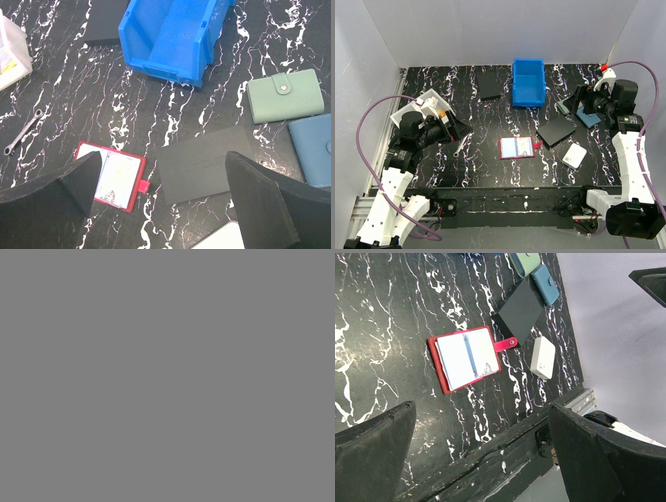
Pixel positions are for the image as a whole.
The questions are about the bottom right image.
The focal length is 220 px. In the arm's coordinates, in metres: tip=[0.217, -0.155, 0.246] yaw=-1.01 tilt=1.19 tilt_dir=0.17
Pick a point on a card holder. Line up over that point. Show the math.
Card holder: pixel (468, 358)
Spot straight below the gripper: (368, 409)
Error right in the image: about 0.172 m
Error up in the image: about 0.103 m
Image right, in the arm's axes = (cos(yaw), sin(yaw)) = (cos(-1.01), sin(-1.01)) = (0.532, -0.847)
Image up, in the arm's axes = (-sin(yaw), cos(yaw)) = (0.847, 0.532)
Move = error right * image right + error up * image up = 0.172 * (0.532, -0.847) + 0.103 * (0.847, 0.532) = (0.179, -0.091) m
Goal = tip + move = (0.217, -0.155) + (0.179, -0.091) = (0.396, -0.246) m
Length of the move = sqrt(0.179^2 + (-0.091)^2) = 0.201 m
Lined up to begin with (within 0.02 m)? 0.201 >= 0.02, so no
